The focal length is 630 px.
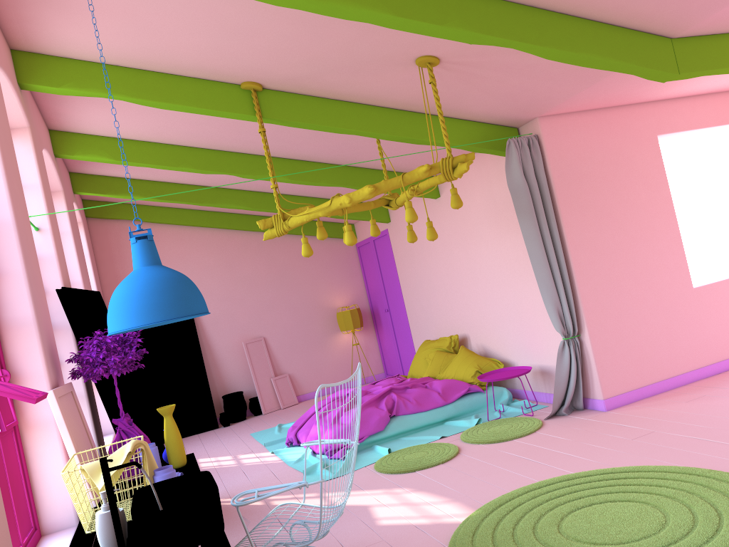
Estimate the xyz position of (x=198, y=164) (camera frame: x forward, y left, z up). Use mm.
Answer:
(7380, 1935, 1363)

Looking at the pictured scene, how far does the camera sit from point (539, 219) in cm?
616

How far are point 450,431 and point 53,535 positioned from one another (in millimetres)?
4174

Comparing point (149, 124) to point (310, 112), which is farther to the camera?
point (149, 124)

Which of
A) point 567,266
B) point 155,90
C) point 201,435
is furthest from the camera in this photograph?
point 201,435

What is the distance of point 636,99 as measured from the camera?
637 centimetres

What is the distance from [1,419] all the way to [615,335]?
5.27 meters

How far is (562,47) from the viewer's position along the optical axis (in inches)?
167

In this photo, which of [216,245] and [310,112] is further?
[216,245]

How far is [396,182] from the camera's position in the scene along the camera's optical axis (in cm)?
498

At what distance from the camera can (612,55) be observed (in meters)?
4.37

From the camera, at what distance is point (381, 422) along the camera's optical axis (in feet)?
22.4

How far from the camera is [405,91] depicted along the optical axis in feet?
18.5

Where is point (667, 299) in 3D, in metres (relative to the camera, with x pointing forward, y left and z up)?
(6.47, -3.10, -0.19)

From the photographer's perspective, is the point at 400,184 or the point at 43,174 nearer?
the point at 400,184

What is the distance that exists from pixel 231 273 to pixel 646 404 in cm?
721

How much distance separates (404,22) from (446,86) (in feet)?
5.43

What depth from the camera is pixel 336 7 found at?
378 cm

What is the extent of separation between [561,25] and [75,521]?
14.1 feet

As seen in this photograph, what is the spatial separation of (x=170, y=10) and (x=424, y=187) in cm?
237

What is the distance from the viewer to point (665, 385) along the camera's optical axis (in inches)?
250

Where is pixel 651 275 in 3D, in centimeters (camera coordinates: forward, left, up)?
(643, -292, 6)

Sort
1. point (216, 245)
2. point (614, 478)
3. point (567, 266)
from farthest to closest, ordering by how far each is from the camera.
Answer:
1. point (216, 245)
2. point (567, 266)
3. point (614, 478)
